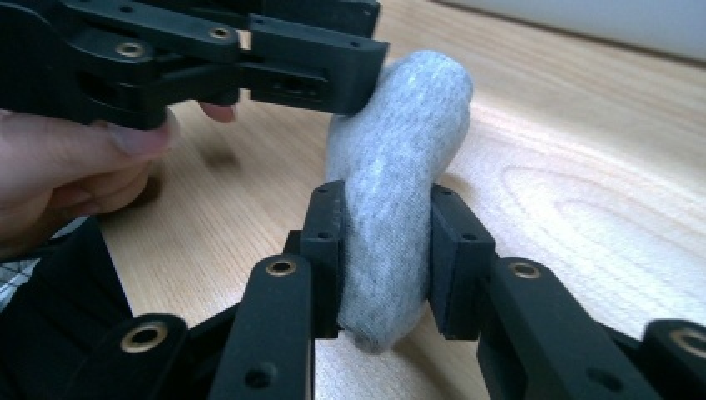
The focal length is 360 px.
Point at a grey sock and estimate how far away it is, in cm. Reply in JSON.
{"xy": [393, 144], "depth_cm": 8.6}
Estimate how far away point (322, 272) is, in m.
0.073
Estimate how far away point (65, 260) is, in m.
0.238
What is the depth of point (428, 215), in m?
0.085
